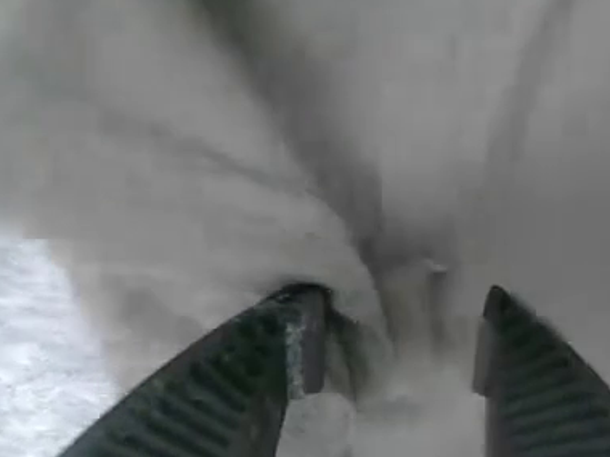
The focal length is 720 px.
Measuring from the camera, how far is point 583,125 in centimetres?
12.2

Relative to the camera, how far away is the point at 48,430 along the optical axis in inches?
6.86

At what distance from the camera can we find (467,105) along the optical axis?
123 mm

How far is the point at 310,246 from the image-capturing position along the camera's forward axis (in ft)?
0.454

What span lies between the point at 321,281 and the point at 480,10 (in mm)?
59

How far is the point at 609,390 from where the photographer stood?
98mm

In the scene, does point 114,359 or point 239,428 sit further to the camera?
point 114,359

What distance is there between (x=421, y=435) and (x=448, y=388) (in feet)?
0.048

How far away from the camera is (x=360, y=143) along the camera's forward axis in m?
0.129

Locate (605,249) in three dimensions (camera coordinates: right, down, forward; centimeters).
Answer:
(5.6, 0.4, 13.2)

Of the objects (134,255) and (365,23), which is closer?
(365,23)

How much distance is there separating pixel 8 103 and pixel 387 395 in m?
0.093

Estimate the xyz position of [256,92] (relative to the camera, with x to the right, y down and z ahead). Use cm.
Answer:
(-0.9, -2.4, 12.6)

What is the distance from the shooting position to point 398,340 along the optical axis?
147mm

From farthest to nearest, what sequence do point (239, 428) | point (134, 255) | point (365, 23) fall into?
point (134, 255) → point (365, 23) → point (239, 428)

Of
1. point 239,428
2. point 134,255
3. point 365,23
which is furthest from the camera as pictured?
point 134,255

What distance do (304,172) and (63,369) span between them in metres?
0.073

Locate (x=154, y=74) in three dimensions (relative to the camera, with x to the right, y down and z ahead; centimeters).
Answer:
(-2.6, -2.6, 12.6)

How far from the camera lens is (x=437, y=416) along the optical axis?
0.157m

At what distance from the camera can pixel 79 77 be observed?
0.126m

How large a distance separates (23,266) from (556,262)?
0.104 meters

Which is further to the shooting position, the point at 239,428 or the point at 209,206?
the point at 209,206

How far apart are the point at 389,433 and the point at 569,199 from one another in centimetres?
6.6
